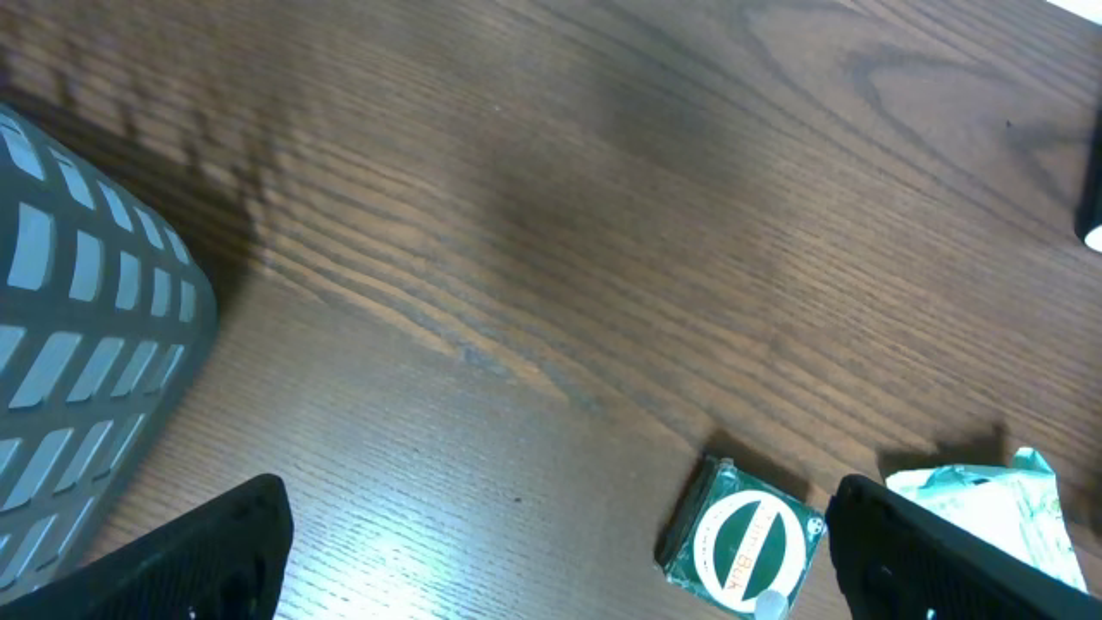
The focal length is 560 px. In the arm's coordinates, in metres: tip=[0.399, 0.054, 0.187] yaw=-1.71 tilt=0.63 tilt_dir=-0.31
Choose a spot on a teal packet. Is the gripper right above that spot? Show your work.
Teal packet: at (741, 541)
Spot straight below the gripper: (506, 437)
Offset right in the picture ≈ 0.113 m
Offset up in the picture ≈ -0.048 m
Picture right, in the arm's axes = (cos(yaw), sin(yaw)) = (cos(-1.71), sin(-1.71)) = (-0.139, -0.990)
Picture up, in the arm's axes = (-sin(yaw), cos(yaw)) = (0.990, -0.139)
Move = offset right · picture right + offset up · picture up = 0.113 · (-0.139, -0.990) + (-0.048) · (0.990, -0.139) = (-0.063, -0.105) m
Target = tip + move = (0.399, 0.054) + (-0.063, -0.105) = (0.336, -0.051) m
Length of the move = √((-0.063)² + (-0.105)²) = 0.122 m
Lined up (within 0.02 m)? 0.122 ≥ 0.02, so no
